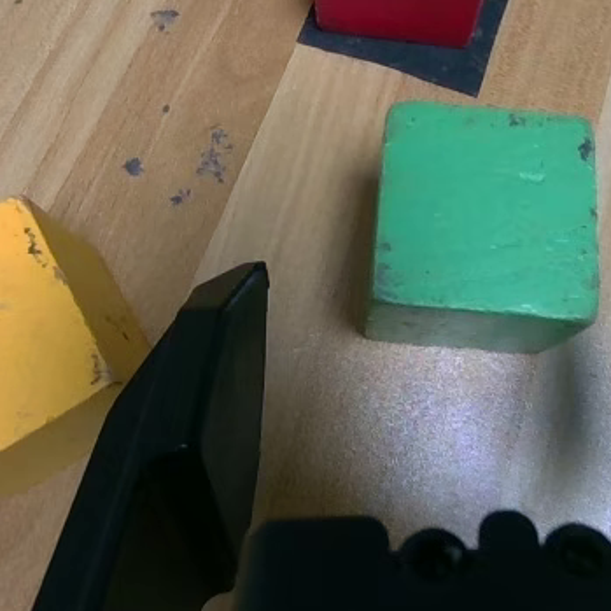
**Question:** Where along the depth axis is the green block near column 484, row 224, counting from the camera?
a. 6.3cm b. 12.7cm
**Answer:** b

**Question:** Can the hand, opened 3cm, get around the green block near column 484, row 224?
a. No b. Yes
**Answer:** a

